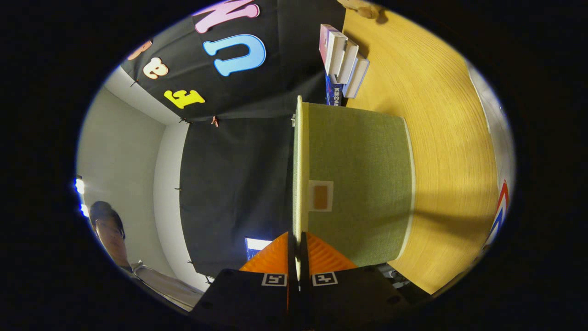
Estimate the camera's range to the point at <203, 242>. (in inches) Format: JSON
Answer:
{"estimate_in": 40.3}
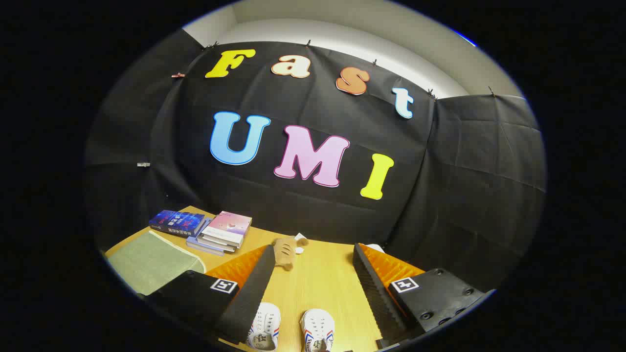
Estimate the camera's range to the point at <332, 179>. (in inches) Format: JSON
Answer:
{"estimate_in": 34.9}
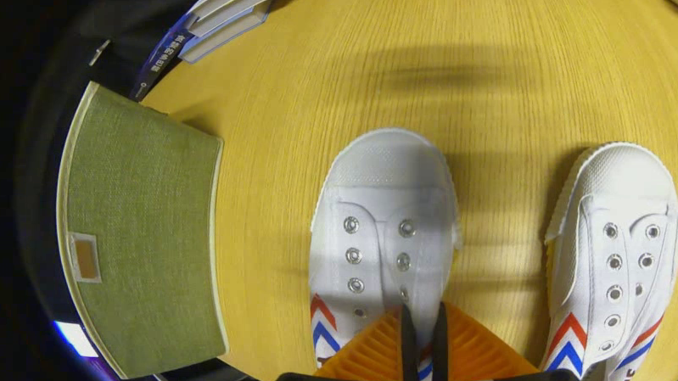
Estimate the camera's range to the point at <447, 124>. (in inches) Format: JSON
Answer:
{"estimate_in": 7.1}
